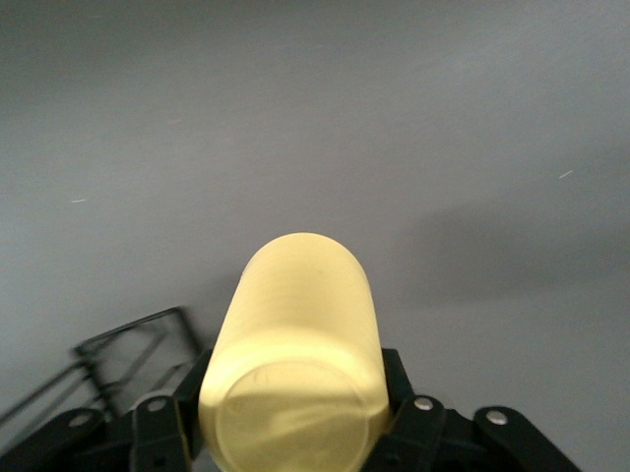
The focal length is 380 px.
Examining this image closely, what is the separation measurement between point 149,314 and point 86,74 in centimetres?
23.0

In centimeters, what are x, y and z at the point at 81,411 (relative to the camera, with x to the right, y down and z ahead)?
(-6.8, 5.0, 10.8)

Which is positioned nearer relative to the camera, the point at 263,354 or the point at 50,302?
the point at 263,354

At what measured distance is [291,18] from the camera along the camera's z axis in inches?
11.87

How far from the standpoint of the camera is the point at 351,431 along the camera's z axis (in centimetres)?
10.8

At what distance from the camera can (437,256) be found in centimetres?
33.2

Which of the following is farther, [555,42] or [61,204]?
[61,204]

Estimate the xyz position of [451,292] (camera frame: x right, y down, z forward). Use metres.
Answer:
(0.119, 0.049, 0.338)

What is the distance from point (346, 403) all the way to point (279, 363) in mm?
22

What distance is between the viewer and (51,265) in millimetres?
384

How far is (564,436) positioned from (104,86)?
1.738 feet

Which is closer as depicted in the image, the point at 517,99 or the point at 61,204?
the point at 517,99

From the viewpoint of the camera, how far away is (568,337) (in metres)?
0.334

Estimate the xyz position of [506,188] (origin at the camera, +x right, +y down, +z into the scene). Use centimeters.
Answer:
(15.5, -4.0, 31.1)

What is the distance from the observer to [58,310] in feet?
1.297

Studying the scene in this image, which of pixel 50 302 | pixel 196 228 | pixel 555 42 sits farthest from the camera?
pixel 50 302

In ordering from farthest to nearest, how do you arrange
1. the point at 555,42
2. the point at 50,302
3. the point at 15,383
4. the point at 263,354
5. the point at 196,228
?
1. the point at 15,383
2. the point at 50,302
3. the point at 196,228
4. the point at 555,42
5. the point at 263,354

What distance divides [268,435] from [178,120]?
29.5 cm

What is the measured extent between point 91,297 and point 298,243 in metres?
0.318

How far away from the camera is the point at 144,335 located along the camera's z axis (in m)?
0.389

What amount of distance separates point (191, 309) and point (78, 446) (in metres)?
0.284

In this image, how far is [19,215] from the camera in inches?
14.77

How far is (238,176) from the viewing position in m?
0.338
